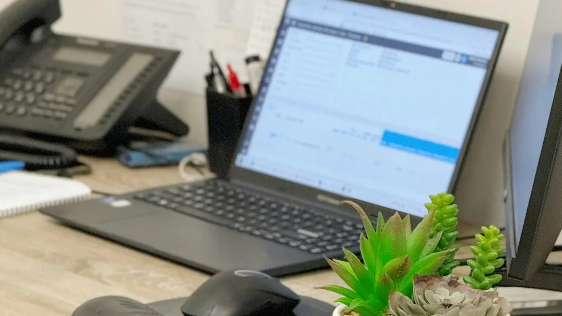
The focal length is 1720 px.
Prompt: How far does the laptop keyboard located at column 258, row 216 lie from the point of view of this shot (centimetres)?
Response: 181.0 centimetres

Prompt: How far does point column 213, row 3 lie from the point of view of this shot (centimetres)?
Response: 227.7 centimetres

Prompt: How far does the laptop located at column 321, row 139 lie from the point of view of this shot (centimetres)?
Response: 187.9 centimetres

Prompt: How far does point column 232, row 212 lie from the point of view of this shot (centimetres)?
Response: 182.5 centimetres

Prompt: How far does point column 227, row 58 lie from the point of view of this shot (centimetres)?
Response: 226.0 centimetres

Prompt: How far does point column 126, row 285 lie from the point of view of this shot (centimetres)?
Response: 159.7 centimetres

